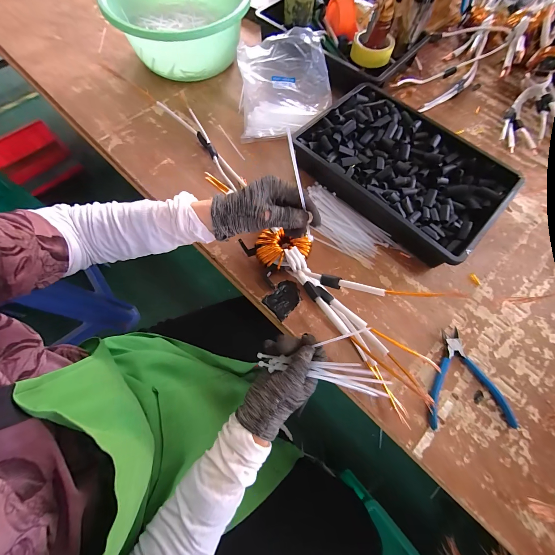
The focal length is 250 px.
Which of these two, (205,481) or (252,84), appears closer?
(205,481)

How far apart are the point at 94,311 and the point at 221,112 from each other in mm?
864

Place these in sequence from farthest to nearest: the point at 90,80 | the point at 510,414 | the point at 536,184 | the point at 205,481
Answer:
the point at 90,80 > the point at 536,184 > the point at 510,414 > the point at 205,481

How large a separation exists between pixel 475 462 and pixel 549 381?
179 mm

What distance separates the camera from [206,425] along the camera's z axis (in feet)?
1.334

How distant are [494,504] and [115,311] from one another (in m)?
1.220

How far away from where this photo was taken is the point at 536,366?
0.390 meters

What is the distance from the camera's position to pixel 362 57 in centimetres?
58.1

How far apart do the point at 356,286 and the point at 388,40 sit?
63.0 centimetres

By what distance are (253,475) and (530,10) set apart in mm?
1146

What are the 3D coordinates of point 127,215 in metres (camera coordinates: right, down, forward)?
(-0.192, -0.079, 0.317)

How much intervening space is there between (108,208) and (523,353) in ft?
2.150

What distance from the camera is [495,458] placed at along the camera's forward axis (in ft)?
1.130

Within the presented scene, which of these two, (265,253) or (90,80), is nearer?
(265,253)

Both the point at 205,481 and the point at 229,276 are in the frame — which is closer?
the point at 205,481

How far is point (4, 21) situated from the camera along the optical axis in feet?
2.159

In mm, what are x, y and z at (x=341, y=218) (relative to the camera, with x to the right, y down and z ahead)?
(122, -112, 473)

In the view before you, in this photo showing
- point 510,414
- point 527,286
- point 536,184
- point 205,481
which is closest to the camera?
point 205,481

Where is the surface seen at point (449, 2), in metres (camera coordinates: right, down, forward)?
(0.490, -0.784, 0.708)

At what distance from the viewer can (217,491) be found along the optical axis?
28.3 centimetres

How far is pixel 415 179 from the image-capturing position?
1.537 ft

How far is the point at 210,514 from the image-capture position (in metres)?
0.274

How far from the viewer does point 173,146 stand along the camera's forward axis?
0.531 meters
